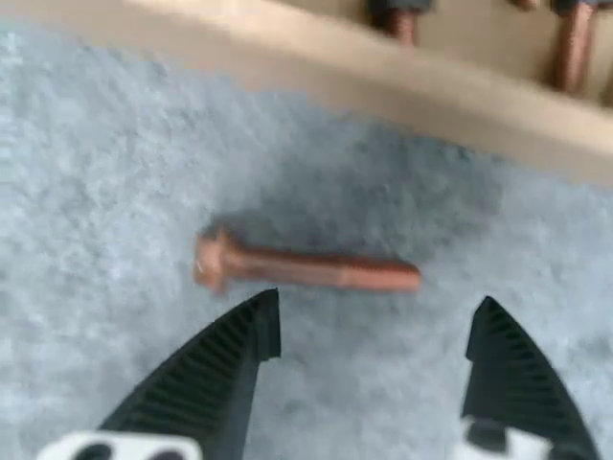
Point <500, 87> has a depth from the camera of 0.073 metres.
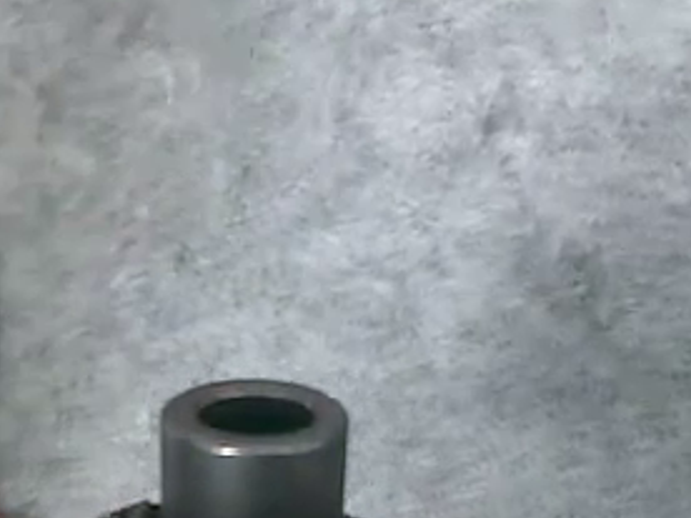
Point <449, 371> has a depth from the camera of 0.219 metres.
